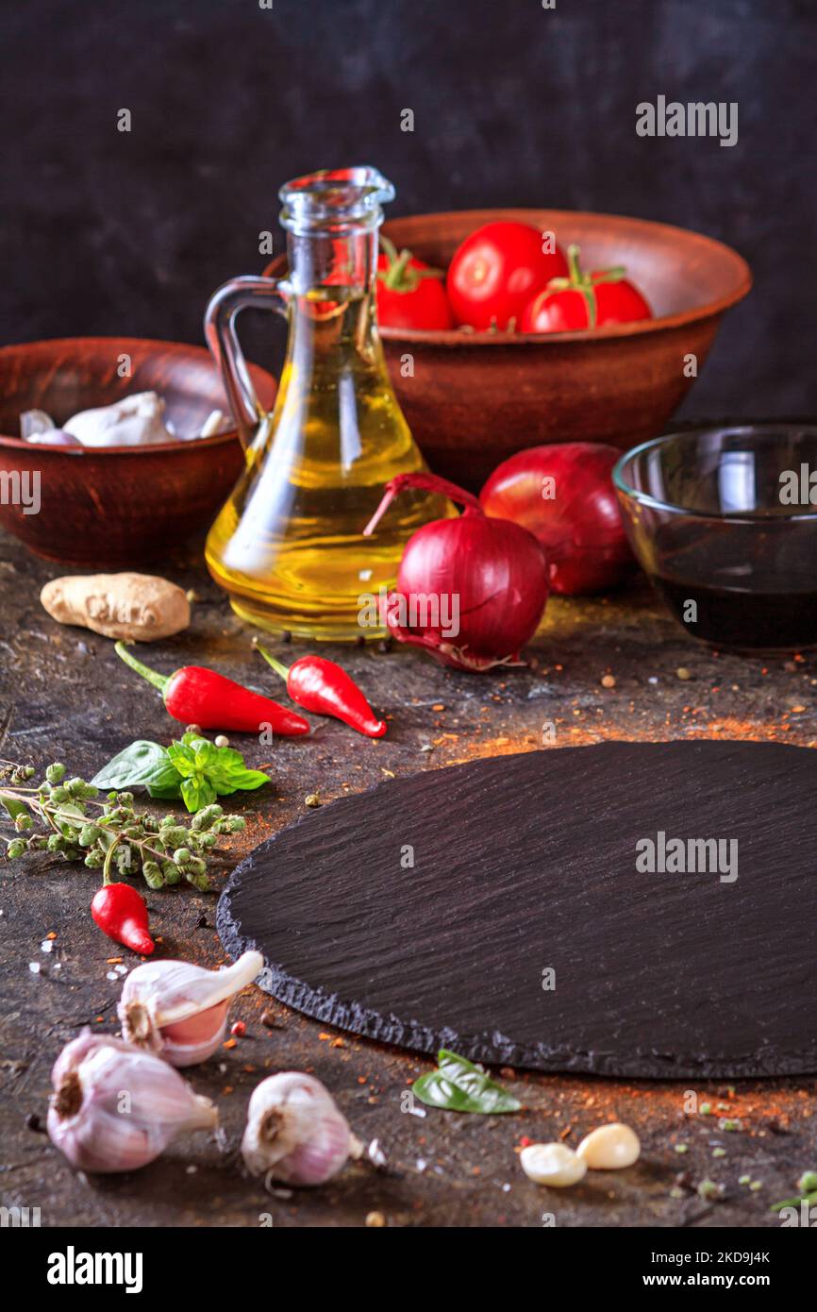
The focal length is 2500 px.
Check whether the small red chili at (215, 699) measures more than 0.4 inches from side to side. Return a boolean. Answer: true
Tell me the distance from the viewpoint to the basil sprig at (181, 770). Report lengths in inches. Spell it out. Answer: thirty-five inches
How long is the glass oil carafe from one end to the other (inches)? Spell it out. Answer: seven inches
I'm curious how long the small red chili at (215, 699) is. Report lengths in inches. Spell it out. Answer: three inches
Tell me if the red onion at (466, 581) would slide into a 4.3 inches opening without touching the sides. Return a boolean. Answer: true
